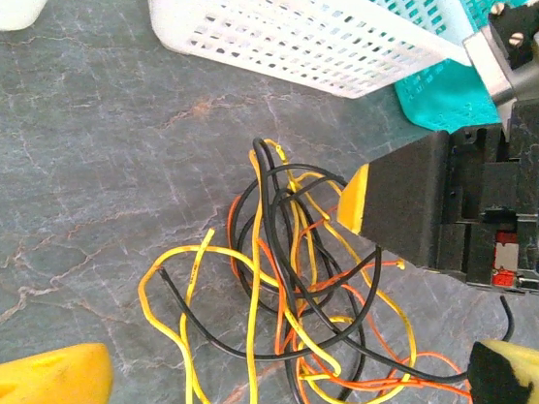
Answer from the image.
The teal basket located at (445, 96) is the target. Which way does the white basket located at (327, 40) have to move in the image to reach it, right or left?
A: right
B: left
A
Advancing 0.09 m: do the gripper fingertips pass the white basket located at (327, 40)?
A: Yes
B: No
B
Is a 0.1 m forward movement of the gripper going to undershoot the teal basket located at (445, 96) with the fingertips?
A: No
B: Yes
B
